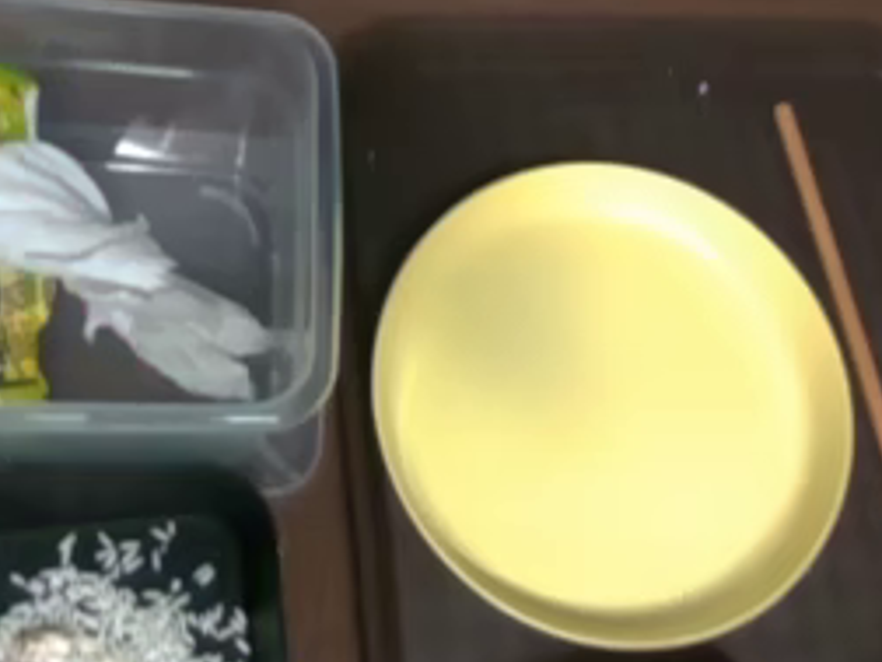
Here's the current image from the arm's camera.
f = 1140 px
Question: Can I get the width of the plate near (607, 383) (mm)? Digits only.
Answer: 184

Question: Find the distance between the plate near (607, 383) and the camera. Report lengths in mm. Digits only.
Answer: 437

